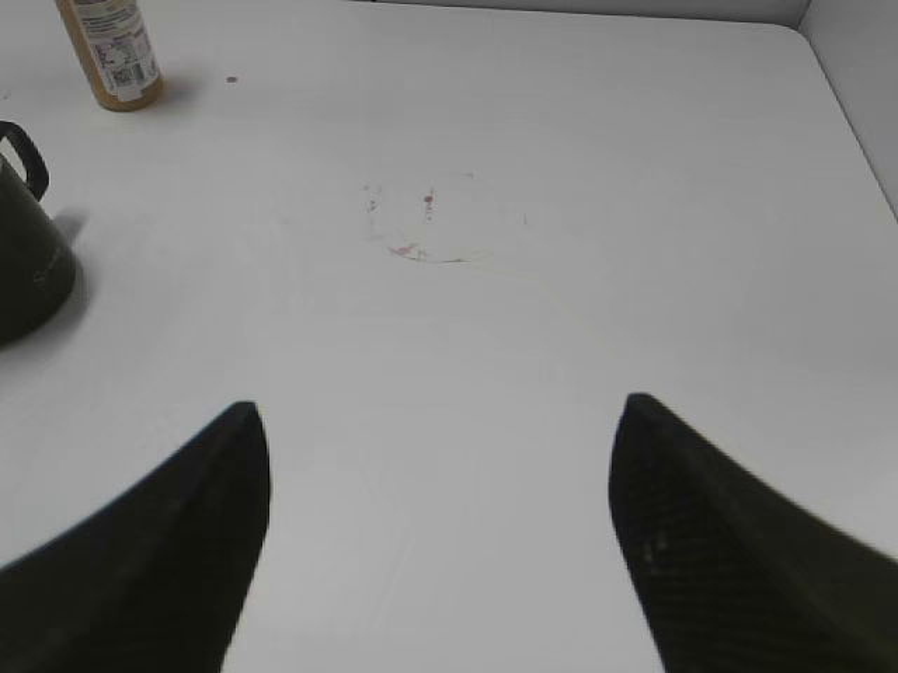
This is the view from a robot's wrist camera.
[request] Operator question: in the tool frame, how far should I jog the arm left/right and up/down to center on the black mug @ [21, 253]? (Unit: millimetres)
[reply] The in-plane displacement from the gripper axis to the black mug @ [21, 253] amounts to 215 millimetres to the left and 48 millimetres down.
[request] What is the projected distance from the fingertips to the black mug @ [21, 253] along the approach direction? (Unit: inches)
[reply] Along where the gripper points, the separation between its tips and the black mug @ [21, 253] is 9.7 inches.
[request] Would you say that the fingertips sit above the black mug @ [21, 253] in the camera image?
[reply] No.
